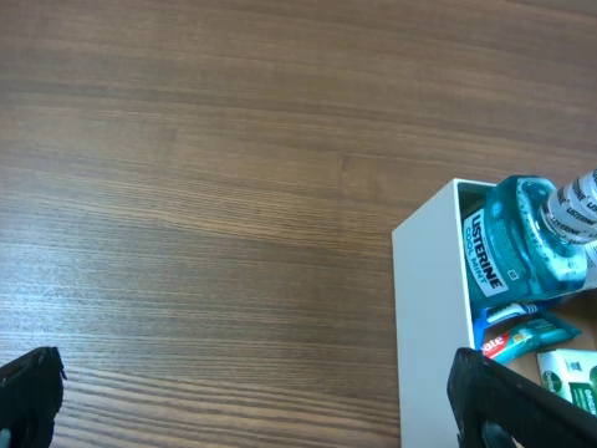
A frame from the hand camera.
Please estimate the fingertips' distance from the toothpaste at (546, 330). Around 338 millimeters to the toothpaste at (546, 330).
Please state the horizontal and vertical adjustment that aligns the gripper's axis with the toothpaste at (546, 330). Go 238 millimeters right and 150 millimeters down.
